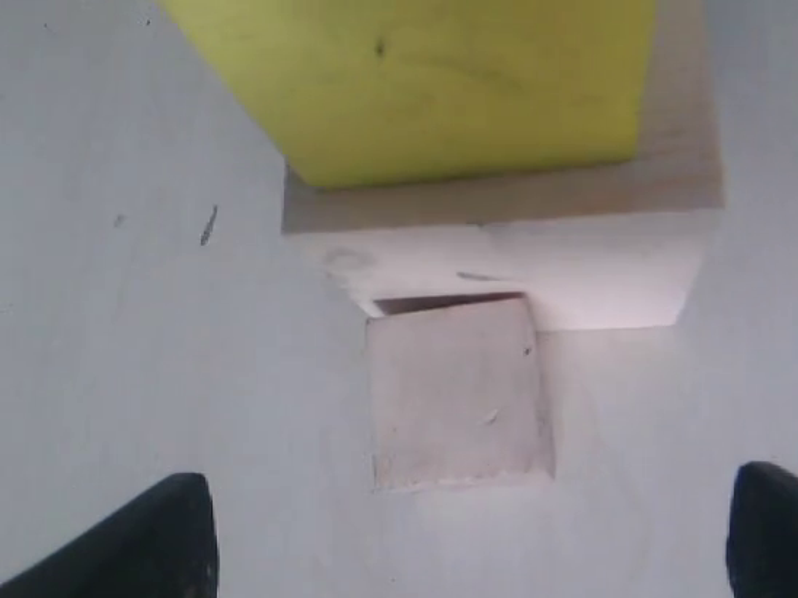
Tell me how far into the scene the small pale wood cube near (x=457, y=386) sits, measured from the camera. That's 164 mm.
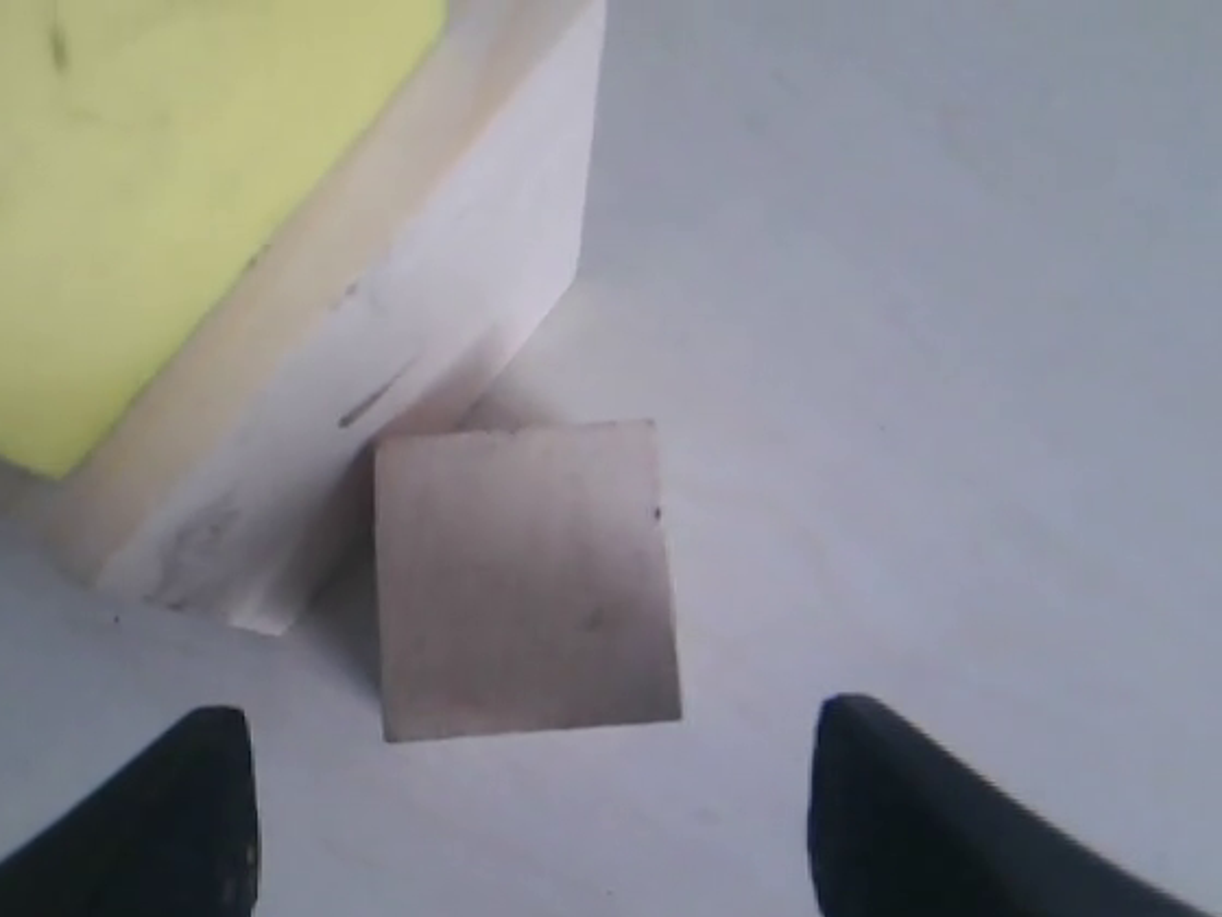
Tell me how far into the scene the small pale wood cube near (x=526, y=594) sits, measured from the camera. That's 139 mm.
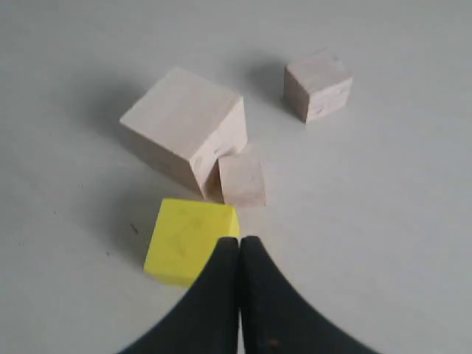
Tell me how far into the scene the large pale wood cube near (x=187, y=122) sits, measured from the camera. That's 313 mm.
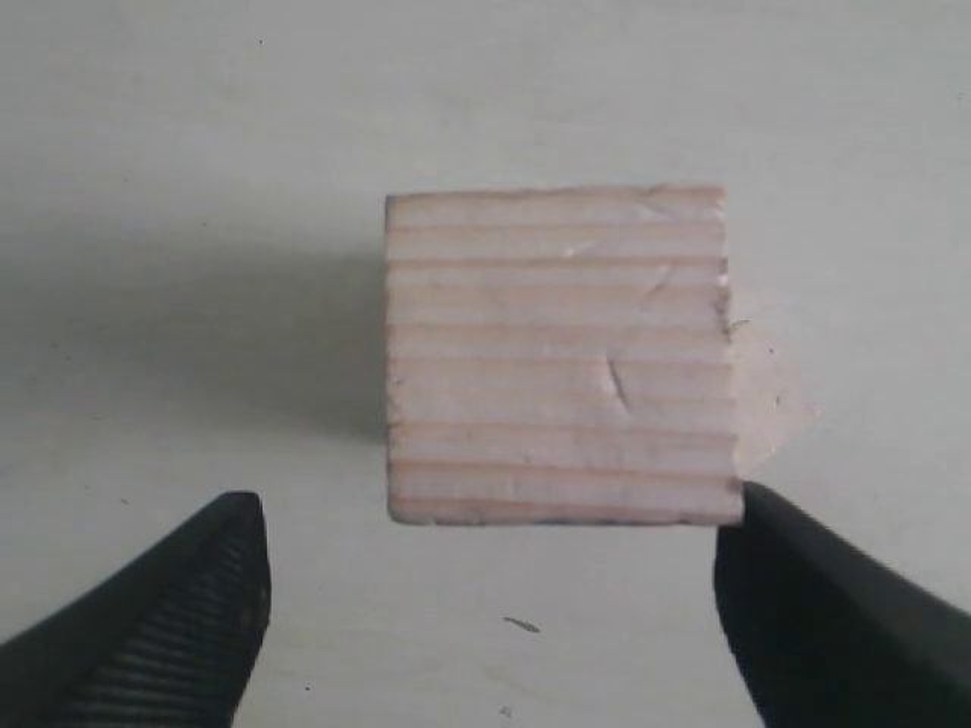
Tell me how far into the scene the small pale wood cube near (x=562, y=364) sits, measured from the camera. That's 99 mm.
